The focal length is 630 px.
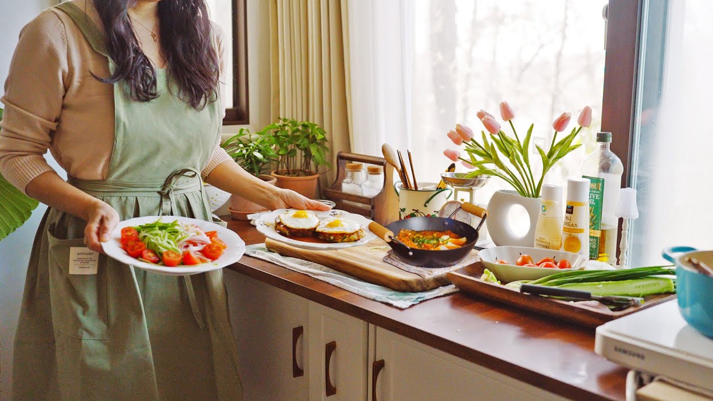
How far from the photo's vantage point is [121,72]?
1.49 metres

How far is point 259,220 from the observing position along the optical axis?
1.69 metres

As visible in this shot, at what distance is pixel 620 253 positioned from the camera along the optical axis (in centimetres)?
169

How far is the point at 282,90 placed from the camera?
8.65 feet

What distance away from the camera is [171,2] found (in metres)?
1.65

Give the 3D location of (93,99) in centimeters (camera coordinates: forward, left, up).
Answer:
(149, 62, 24)

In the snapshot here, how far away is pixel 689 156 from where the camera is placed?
5.34ft

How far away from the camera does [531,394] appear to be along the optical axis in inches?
42.6

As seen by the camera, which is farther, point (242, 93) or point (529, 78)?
point (242, 93)

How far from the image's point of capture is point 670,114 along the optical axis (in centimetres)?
166

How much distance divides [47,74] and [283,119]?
106 cm

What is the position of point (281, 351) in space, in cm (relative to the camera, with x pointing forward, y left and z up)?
(168, 20, -40)

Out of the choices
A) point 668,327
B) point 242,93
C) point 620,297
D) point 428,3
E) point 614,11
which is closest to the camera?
point 668,327

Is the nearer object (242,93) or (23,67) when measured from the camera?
(23,67)

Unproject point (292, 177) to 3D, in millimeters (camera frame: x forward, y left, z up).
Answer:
(2343, 237, 86)

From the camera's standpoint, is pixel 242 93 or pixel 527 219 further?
pixel 242 93

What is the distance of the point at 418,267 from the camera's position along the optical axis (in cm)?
152

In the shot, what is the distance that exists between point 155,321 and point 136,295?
0.39 ft

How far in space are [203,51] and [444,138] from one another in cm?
91

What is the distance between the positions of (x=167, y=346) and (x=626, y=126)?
1.36 metres

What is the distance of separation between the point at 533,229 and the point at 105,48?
3.86 ft

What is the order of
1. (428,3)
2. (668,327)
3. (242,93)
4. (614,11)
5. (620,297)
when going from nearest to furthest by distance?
(668,327) → (620,297) → (614,11) → (428,3) → (242,93)

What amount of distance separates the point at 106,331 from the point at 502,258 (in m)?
0.99
